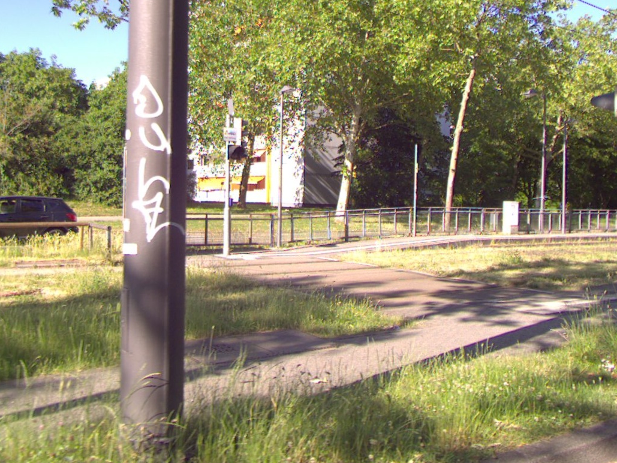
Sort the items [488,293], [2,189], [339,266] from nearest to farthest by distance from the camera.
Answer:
[488,293] < [339,266] < [2,189]

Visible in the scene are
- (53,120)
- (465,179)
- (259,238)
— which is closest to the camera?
(259,238)

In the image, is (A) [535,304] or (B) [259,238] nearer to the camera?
(A) [535,304]

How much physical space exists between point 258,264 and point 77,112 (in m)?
32.8

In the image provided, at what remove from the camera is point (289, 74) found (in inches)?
1239

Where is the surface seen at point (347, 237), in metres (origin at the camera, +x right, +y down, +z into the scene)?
(1.16, 0.16, 18.65)

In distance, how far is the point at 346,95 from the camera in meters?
35.3

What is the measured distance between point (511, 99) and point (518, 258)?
3233 centimetres

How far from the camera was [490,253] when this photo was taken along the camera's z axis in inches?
591

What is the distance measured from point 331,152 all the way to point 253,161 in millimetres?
8380

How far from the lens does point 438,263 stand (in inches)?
512

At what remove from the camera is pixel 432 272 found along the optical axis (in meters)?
12.1

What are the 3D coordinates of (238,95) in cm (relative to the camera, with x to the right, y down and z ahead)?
(-397, -734, 3269)

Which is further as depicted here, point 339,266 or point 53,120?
point 53,120

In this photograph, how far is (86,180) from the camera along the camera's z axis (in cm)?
3651

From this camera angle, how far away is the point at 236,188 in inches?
1747

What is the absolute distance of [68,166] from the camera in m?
36.9

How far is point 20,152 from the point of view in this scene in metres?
33.3

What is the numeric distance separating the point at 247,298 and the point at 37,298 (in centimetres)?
280

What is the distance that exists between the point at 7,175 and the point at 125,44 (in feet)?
118

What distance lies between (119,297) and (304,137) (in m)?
46.6

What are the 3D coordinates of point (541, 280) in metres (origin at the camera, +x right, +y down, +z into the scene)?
(4.05, 0.81, 11.19)

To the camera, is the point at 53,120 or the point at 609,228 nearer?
the point at 609,228
